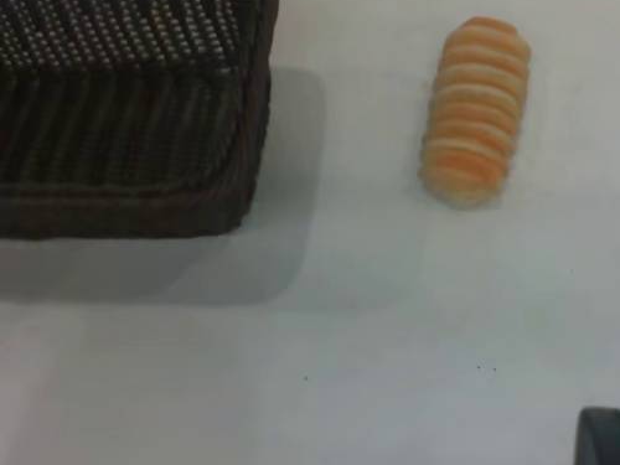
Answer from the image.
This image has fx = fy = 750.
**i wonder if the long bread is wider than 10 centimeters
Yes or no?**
No.

